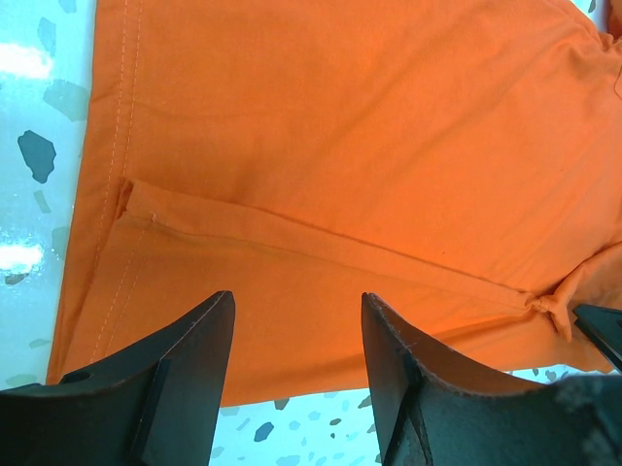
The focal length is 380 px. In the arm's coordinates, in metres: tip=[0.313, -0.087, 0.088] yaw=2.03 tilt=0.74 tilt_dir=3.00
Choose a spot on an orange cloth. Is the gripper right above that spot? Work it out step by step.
Orange cloth: at (303, 155)
Spot straight below the gripper: (239, 250)
Offset right in the image ~ 0.042 m
Offset up in the image ~ 0.051 m
Image right, in the arm's axes = (cos(yaw), sin(yaw)) = (cos(2.03), sin(2.03)) = (-0.443, 0.896)
Image up, in the arm's axes = (-sin(yaw), cos(yaw)) = (-0.896, -0.443)
Move = offset right * image right + offset up * image up = 0.042 * (-0.443, 0.896) + 0.051 * (-0.896, -0.443) = (-0.064, 0.015) m
Goal = tip + move = (0.313, -0.087) + (-0.064, 0.015) = (0.249, -0.072) m
Distance to move = sqrt((-0.064)**2 + 0.015**2) = 0.066 m
Lined up (within 0.02 m)? 0.066 >= 0.02, so no
